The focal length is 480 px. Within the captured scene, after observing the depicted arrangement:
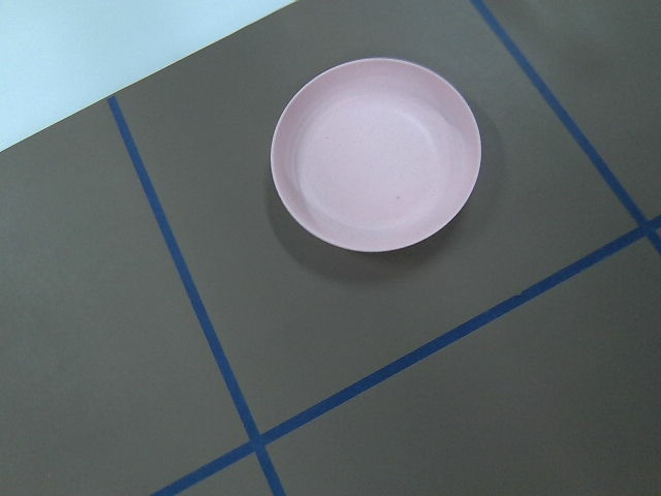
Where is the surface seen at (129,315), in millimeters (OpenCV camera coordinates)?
(-193, 63, 460)

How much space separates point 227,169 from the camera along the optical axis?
491 mm

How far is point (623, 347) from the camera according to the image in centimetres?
41.7

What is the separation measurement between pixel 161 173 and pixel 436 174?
27.9 centimetres

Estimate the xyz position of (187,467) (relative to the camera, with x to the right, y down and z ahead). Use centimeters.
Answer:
(-12.6, 19.1, 42.1)

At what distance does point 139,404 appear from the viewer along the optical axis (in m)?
0.438

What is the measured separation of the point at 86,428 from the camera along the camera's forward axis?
0.436 metres

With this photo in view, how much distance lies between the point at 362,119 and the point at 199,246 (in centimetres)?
20.7

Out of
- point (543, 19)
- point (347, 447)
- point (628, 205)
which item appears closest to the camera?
point (347, 447)

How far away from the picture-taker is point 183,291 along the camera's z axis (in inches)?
18.19

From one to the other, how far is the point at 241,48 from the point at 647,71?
422 millimetres

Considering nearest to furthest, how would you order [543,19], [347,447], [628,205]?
[347,447] < [628,205] < [543,19]

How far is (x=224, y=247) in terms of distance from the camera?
470 millimetres

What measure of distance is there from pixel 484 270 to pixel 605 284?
107mm

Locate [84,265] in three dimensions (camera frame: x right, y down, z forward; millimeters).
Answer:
(-246, 15, 478)

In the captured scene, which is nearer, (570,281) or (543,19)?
(570,281)

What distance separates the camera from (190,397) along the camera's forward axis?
436mm

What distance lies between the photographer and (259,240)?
1.539 ft

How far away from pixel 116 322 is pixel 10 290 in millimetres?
119

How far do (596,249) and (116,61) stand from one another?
54.0 centimetres

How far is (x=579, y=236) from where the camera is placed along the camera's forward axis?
17.50 inches

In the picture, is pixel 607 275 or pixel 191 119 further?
pixel 191 119
